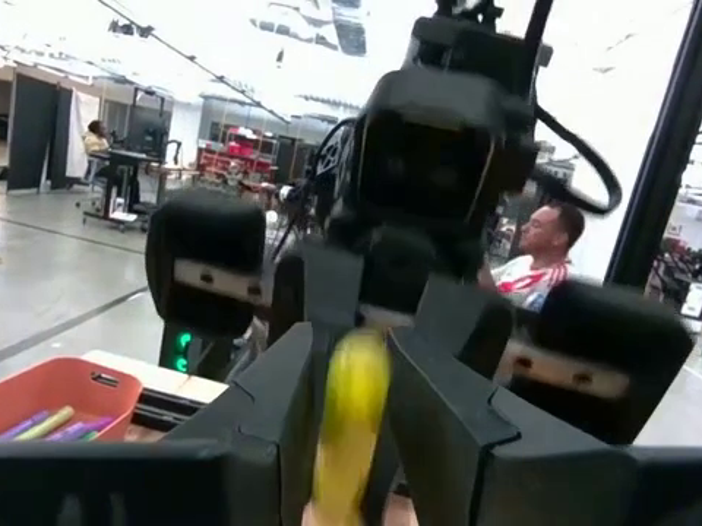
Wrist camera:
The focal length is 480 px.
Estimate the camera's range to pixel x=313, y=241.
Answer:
Maybe 6.7 inches.
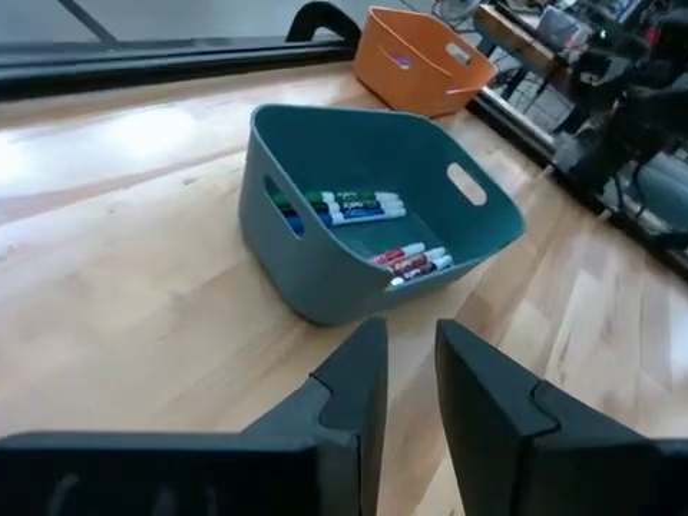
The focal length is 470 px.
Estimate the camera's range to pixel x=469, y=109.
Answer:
Maybe 29.1 inches.
